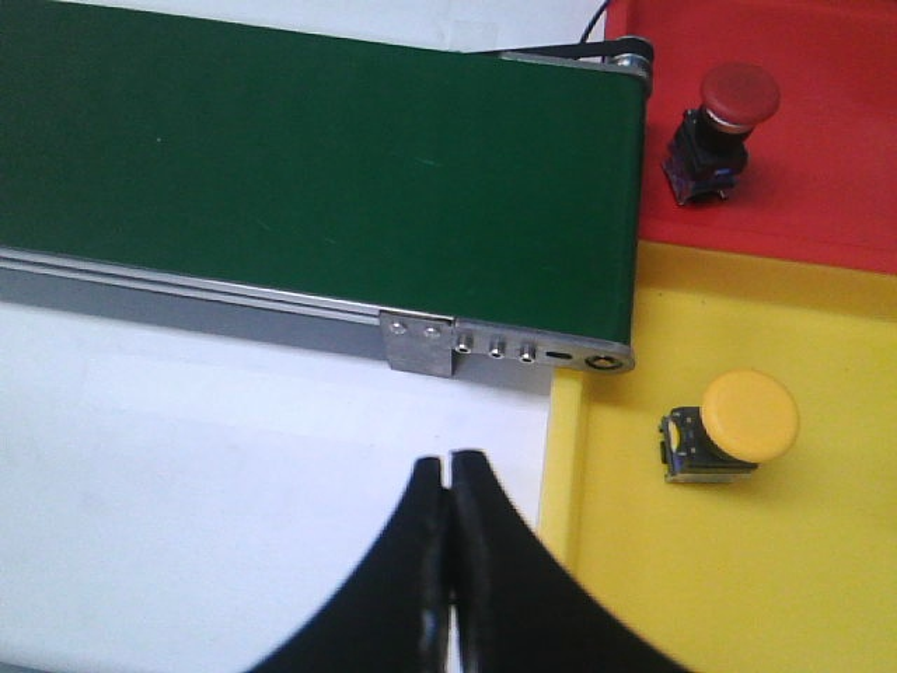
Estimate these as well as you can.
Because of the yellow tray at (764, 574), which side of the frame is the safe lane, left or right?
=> Left
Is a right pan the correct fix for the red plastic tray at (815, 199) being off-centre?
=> Yes
